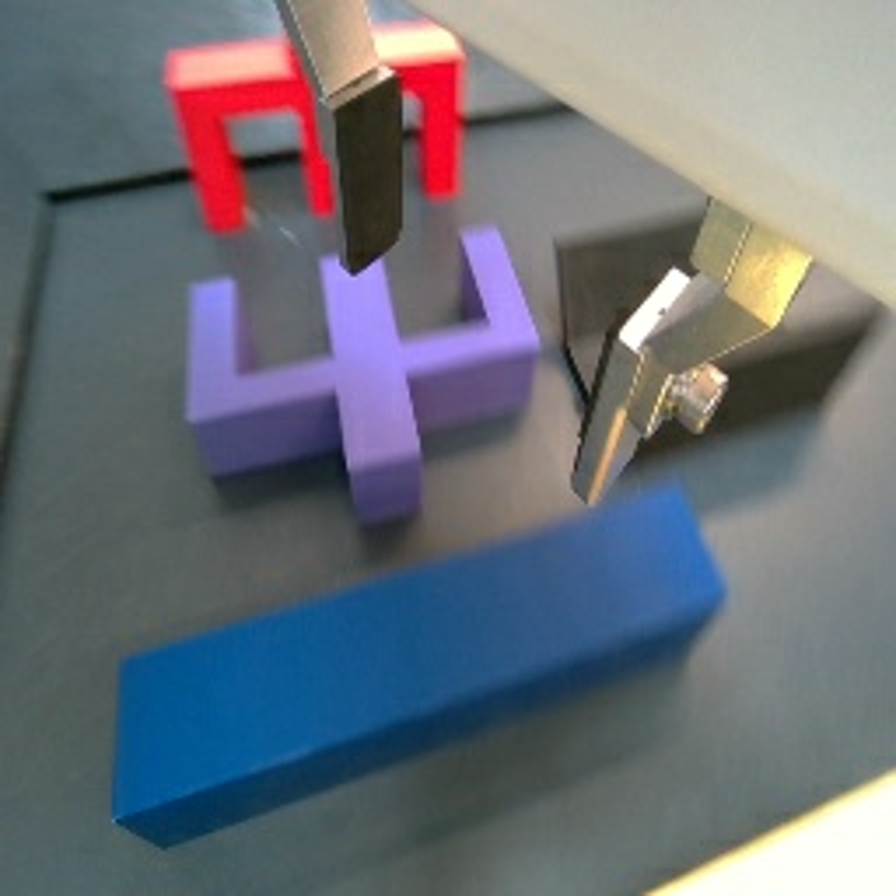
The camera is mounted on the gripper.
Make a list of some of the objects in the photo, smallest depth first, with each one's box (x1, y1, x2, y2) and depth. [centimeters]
1. blue rectangular block: [112, 486, 724, 847], 16.6 cm
2. purple plastic block: [186, 228, 539, 522], 23.6 cm
3. red plastic block: [164, 24, 466, 231], 28.3 cm

